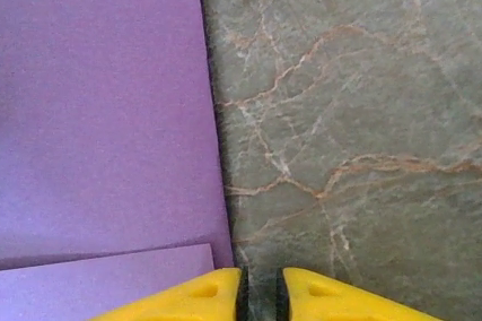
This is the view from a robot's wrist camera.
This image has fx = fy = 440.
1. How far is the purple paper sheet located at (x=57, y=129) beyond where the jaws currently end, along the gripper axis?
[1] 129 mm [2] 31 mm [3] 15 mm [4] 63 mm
2
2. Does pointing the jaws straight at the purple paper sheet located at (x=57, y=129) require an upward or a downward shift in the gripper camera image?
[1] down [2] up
2
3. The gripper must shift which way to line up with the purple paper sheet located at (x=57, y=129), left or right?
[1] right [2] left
2
